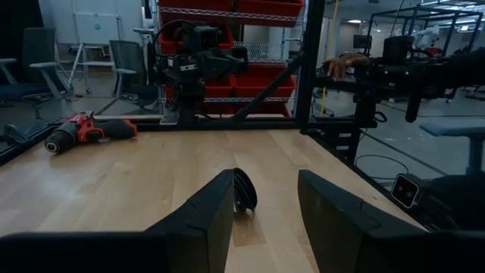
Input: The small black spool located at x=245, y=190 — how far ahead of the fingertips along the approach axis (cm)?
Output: 22.3 cm.
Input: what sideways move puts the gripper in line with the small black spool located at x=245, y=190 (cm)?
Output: Left: 1.0 cm.
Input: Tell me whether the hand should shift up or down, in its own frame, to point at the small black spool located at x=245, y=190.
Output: Down.
